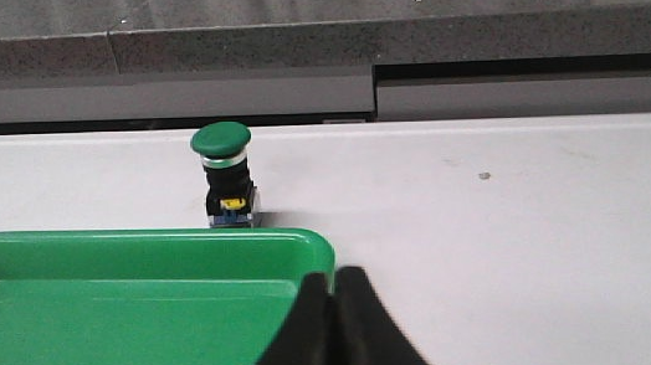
Q: Sideways move to line up with the green button located at (220, 139), please. [metres] Return JSON. Count left as positive.
A: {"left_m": 0.073}
Q: Suppose you drive the end effector forward by 0.4 metres. Would you still come up short of the green button located at (220, 139)? Return JSON.
A: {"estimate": false}
